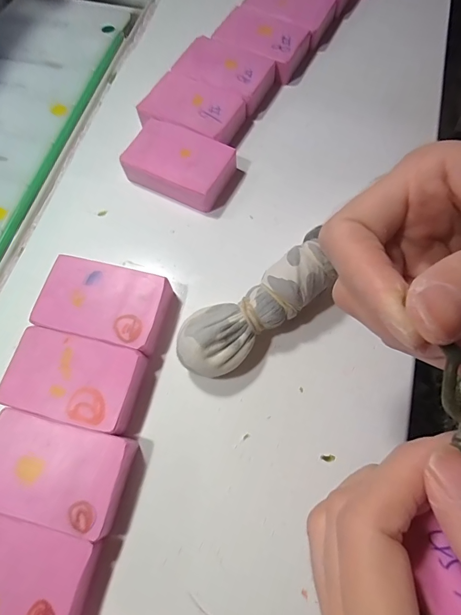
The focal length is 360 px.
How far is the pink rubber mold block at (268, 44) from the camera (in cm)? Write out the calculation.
Edge pixels: (230, 13), (300, 62)
Actual span: about 6.9 cm
Apparent span = sqrt((300 - 230)^2 + (62 - 13)^2) = 85 px
Depth = focal length * actual span / apparent span = 360 * 6.9 / 85 = 29.2 cm
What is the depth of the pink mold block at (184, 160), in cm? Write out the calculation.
Edge pixels: (130, 144), (226, 186)
Actual span: about 7.2 cm
Apparent span = sqrt((226 - 130)^2 + (186 - 144)^2) = 105 px
Depth = focal length * actual span / apparent span = 360 * 7.2 / 105 = 24.7 cm
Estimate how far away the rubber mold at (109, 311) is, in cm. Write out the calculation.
Edge pixels: (43, 286), (164, 318)
Actual span: about 7.4 cm
Apparent span = sqrt((164 - 43)^2 + (318 - 286)^2) = 125 px
Depth = focal length * actual span / apparent span = 360 * 7.4 / 125 = 21.3 cm
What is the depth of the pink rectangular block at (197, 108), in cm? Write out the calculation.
Edge pixels: (144, 98), (244, 121)
Actual span: about 7.5 cm
Apparent span = sqrt((244 - 144)^2 + (121 - 98)^2) = 103 px
Depth = focal length * actual span / apparent span = 360 * 7.5 / 103 = 26.2 cm
